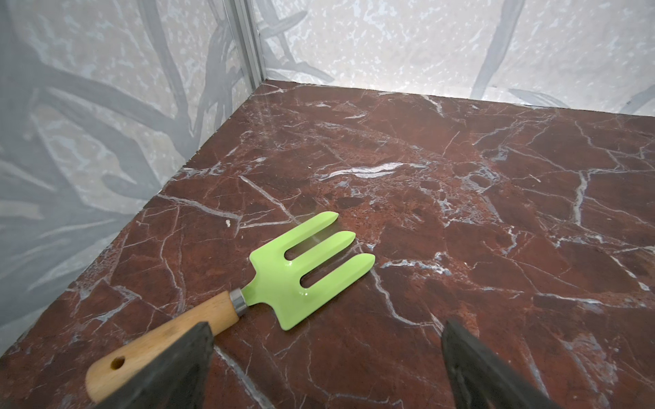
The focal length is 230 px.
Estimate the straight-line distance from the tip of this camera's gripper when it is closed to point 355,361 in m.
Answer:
0.076

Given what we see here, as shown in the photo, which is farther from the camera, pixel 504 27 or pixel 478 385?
pixel 504 27

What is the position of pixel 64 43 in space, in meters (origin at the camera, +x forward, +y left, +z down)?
(0.197, 0.225, -0.129)

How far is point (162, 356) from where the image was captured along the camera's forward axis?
2.84 inches

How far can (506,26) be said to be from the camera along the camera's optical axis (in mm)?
314

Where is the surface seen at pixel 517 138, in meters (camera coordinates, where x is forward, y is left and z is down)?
(0.290, -0.242, -0.077)

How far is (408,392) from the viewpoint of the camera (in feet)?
0.461

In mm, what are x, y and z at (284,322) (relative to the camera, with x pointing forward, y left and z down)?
(161, 29, 79)

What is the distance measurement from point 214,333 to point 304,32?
41.7 cm

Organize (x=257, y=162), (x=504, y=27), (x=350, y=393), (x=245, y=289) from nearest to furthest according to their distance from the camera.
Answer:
1. (x=350, y=393)
2. (x=245, y=289)
3. (x=257, y=162)
4. (x=504, y=27)

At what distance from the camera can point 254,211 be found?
232 mm

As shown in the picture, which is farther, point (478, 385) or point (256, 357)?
point (256, 357)

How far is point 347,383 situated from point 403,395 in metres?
0.034

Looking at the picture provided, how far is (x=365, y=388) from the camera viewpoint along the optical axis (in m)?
0.142

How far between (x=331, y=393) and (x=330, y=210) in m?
0.135

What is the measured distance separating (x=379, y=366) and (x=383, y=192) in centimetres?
14.6

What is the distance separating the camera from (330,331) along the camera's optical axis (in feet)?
0.533

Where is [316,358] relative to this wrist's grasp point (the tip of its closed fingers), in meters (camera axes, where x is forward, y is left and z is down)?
(0.058, 0.006, 0.046)

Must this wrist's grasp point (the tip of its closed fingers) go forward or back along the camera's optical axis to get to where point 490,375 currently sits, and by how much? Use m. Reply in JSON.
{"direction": "back", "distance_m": 0.027}

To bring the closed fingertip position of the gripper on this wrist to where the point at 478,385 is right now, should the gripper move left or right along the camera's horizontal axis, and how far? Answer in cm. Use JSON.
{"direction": "right", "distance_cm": 4.9}

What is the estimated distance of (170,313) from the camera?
0.568 ft

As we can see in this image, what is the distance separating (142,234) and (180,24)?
25.4 cm

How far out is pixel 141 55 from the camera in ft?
0.839

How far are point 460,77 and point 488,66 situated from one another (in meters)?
0.037

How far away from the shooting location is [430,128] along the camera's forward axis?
0.309 meters

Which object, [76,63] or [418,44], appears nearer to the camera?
[76,63]

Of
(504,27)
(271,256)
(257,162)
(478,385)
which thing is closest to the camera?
(478,385)
